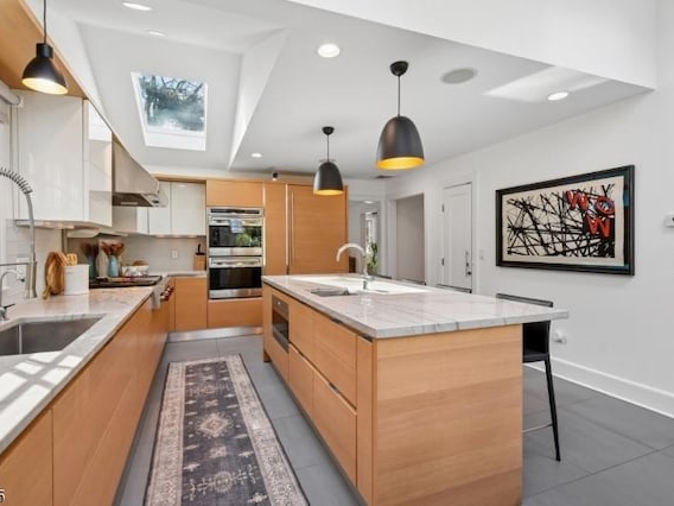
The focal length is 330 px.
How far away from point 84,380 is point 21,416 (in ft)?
1.50

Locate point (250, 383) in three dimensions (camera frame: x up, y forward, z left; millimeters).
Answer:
(-1134, 2866, 757)

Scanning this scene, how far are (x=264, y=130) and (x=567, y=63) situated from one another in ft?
7.86

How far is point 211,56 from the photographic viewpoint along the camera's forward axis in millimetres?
2897

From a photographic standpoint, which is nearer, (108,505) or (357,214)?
(108,505)

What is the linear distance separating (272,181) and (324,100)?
2204 mm

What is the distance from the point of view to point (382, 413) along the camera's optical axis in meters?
1.32

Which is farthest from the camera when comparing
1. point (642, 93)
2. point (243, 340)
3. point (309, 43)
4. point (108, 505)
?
point (243, 340)

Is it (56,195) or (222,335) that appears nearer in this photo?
(56,195)

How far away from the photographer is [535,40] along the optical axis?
210 cm

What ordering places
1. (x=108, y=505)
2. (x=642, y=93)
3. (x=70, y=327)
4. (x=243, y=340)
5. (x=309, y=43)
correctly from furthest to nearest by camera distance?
(x=243, y=340) > (x=642, y=93) > (x=309, y=43) > (x=70, y=327) > (x=108, y=505)

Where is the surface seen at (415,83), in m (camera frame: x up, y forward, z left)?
(1.20, 2.39, -0.55)

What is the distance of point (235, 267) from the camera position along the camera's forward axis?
4.45m

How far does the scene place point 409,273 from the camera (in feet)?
20.8

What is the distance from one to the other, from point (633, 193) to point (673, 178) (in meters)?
0.24

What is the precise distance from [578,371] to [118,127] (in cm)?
540

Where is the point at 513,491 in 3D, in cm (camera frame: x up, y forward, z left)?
(-109, 157, -80)

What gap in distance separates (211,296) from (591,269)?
13.4 ft

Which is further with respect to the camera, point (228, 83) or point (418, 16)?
point (228, 83)

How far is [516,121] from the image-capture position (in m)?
3.20

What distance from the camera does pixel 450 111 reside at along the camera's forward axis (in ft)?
9.59

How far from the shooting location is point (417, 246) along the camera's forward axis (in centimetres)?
633

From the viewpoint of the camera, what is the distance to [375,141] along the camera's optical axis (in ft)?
12.3
